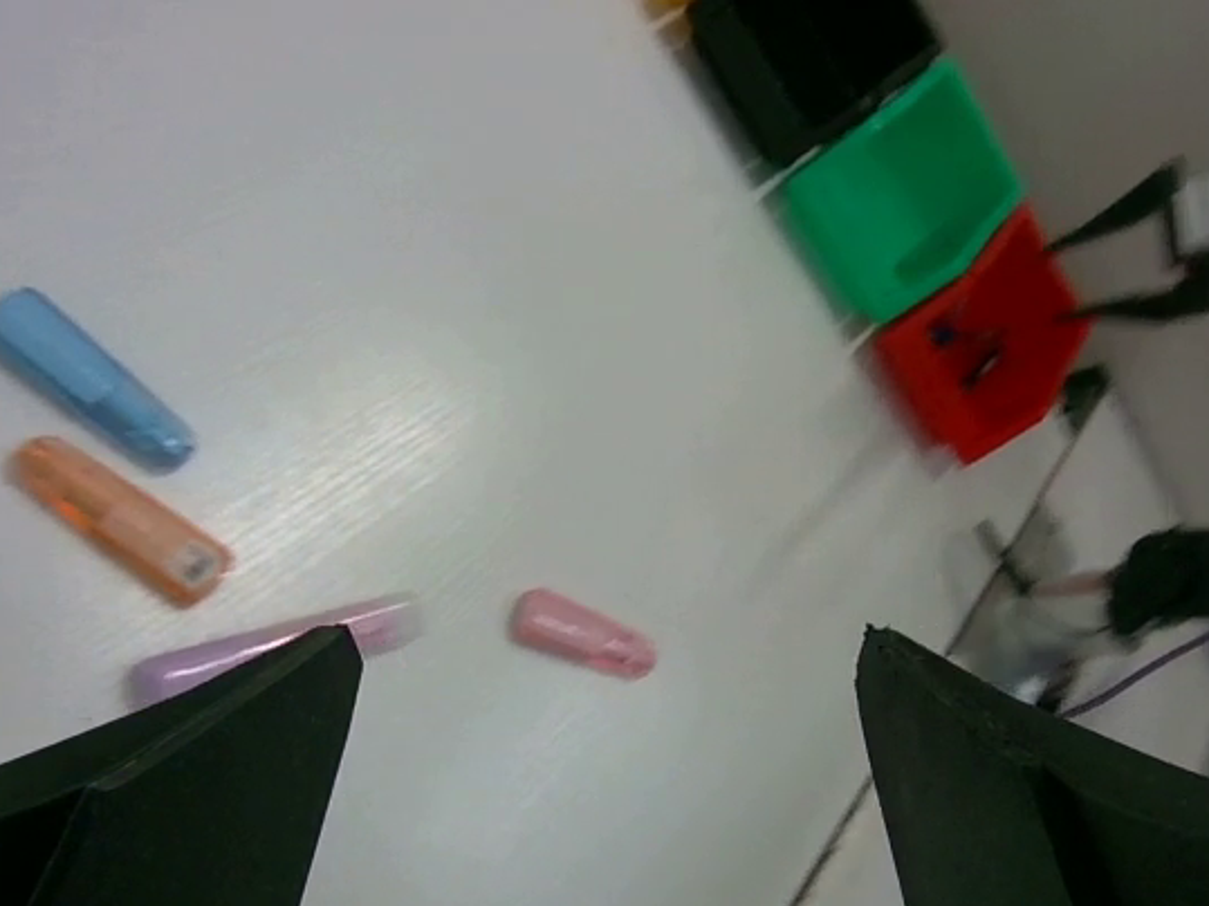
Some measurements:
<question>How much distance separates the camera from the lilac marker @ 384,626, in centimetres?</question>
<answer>The estimated depth of the lilac marker @ 384,626 from the camera is 40 cm.</answer>
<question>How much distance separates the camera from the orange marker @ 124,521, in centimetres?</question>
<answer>The estimated depth of the orange marker @ 124,521 from the camera is 34 cm.</answer>
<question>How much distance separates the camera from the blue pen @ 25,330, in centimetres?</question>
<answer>The estimated depth of the blue pen @ 25,330 from the camera is 33 cm.</answer>
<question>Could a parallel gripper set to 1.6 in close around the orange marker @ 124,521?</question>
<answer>yep</answer>
